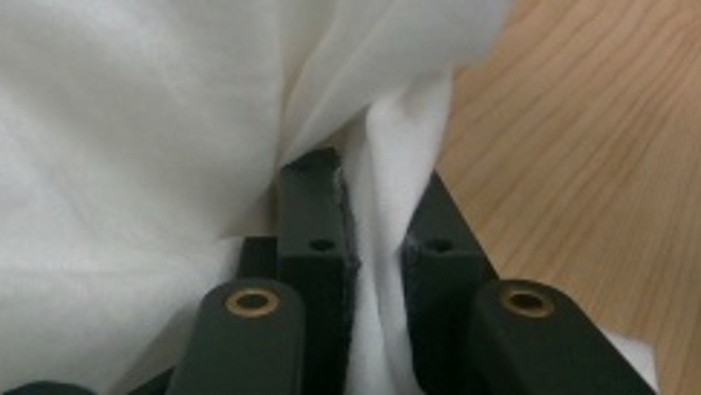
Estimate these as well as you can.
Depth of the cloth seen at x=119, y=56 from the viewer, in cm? 11.5 cm
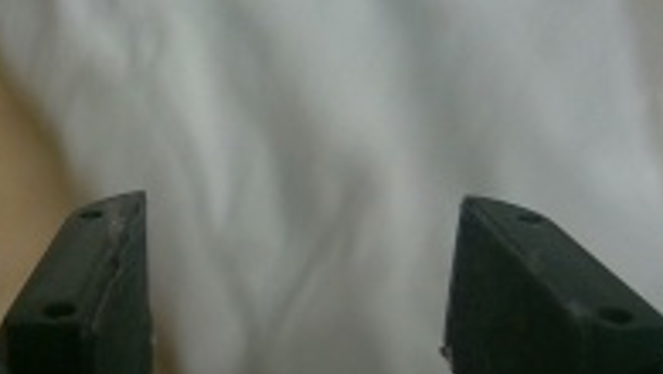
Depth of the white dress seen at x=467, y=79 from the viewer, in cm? 20.7 cm
